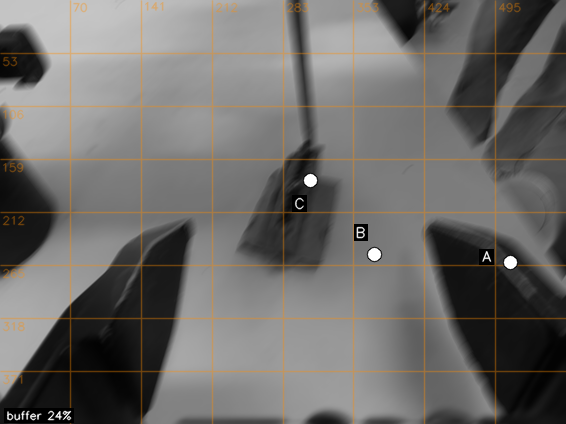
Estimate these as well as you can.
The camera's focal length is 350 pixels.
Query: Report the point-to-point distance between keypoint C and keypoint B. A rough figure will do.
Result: 3 centimeters
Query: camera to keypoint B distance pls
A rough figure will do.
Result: 11 centimeters
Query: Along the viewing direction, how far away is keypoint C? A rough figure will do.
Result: 11 centimeters
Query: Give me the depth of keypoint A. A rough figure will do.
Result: 7 centimeters
